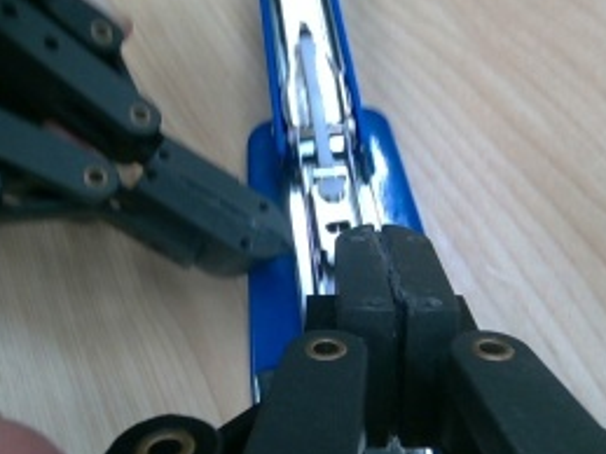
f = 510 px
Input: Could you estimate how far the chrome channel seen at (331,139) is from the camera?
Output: Around 14.4 centimetres.
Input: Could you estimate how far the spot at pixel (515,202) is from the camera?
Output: Around 16.1 centimetres.
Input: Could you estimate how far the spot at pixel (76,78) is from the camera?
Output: Around 12.0 centimetres.
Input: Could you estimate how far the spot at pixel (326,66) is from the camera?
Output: Around 15.7 centimetres.
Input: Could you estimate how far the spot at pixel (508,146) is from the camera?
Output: Around 17.2 centimetres.
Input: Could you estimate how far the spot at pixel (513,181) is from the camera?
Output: Around 16.5 centimetres.
